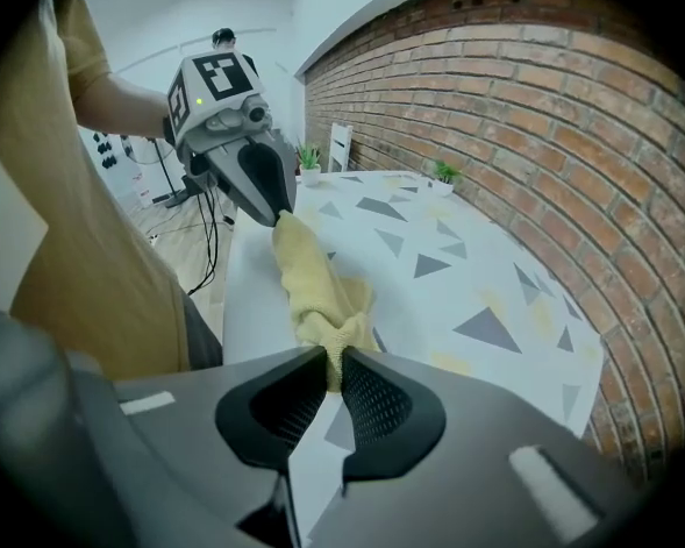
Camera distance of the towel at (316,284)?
133 mm
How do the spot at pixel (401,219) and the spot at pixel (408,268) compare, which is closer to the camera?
The spot at pixel (408,268)
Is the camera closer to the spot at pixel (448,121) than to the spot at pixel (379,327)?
Nope
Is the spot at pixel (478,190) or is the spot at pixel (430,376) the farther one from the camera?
The spot at pixel (478,190)
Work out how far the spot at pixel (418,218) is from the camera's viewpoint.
349 mm
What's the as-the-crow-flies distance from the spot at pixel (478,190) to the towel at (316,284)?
532 mm
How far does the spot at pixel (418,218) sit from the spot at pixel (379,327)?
269 mm
